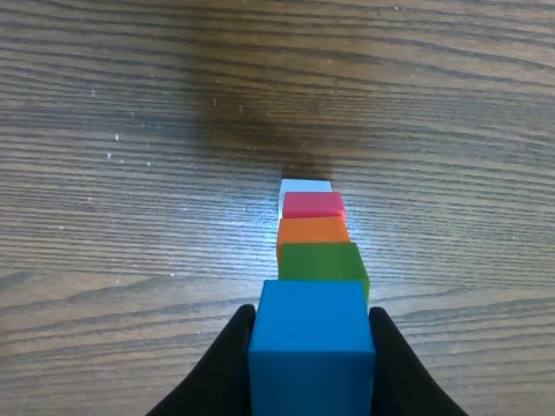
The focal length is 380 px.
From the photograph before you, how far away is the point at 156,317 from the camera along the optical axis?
0.23 m

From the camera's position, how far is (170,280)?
0.738 feet

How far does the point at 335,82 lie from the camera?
186 mm

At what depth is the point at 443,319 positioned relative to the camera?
0.22 metres

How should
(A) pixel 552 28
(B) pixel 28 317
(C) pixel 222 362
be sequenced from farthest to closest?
(B) pixel 28 317 → (A) pixel 552 28 → (C) pixel 222 362

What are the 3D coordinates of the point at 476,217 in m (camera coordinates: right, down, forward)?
(0.112, 0.005, 0.202)

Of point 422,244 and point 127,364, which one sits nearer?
point 422,244

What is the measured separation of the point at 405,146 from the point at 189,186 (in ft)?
0.38

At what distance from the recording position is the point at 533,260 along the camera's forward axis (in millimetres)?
208

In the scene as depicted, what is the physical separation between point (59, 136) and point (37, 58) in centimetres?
3.8

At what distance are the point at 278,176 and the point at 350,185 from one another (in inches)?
1.54

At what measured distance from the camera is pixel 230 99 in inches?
7.55

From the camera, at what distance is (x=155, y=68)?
0.623ft

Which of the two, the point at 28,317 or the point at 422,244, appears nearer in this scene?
the point at 422,244

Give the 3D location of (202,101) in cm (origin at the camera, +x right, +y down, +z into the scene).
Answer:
(-3.7, -5.3, 19.3)

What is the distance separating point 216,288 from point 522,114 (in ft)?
0.63

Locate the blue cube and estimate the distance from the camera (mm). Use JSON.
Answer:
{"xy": [311, 329], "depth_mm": 78}

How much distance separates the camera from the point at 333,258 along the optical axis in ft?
0.38
